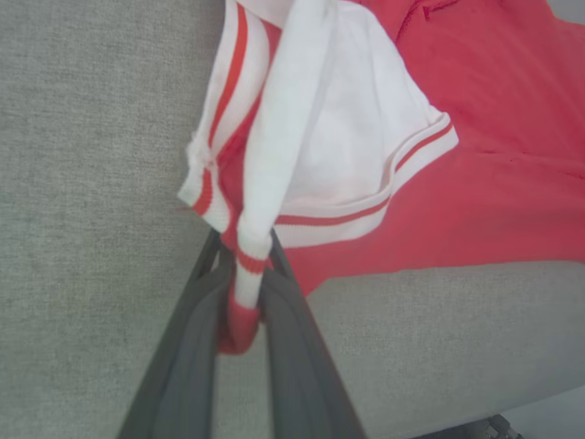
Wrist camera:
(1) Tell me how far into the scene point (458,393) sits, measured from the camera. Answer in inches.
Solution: About 8.8 in
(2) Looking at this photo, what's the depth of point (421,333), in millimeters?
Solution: About 210 mm
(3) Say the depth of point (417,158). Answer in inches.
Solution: About 6.3 in
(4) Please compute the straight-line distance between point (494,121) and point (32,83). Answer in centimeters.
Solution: About 28.9 cm
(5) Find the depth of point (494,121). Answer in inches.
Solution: About 9.5 in
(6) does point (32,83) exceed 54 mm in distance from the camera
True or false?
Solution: True
